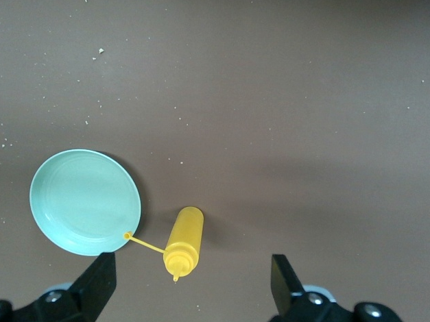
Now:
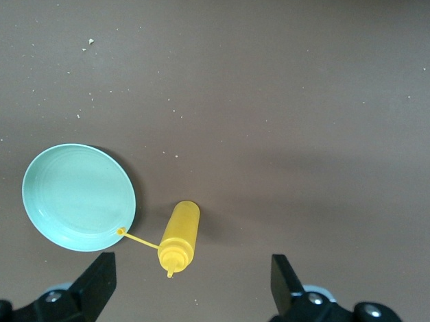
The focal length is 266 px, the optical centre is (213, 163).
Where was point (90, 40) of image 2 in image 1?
[100, 50]
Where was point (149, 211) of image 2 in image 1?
[154, 216]
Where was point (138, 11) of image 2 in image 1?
[147, 22]
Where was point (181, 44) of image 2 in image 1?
[188, 55]
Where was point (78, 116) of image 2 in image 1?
[86, 122]
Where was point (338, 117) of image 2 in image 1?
[339, 126]
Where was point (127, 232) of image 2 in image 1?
[133, 236]
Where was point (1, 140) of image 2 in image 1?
[11, 145]
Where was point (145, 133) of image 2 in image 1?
[151, 140]
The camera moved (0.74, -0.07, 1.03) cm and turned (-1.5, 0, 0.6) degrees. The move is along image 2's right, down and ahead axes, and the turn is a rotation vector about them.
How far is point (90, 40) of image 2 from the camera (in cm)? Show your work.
Same point in image 1: (100, 50)
Lens distortion: small
Corrected for the turn = (100, 50) rotated by (1.5, 0, -0.6) degrees = (97, 43)
Disparity in x = 97 − 90 = 7 px, too small to triangulate
Depth ≈ 42.0 cm
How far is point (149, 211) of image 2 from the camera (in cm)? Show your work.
Same point in image 1: (154, 216)
Lens distortion: small
Corrected for the turn = (154, 216) rotated by (1.5, 0, -0.6) degrees = (155, 209)
Disparity in x = 155 − 149 = 6 px, too small to triangulate
Depth ≈ 48.6 cm
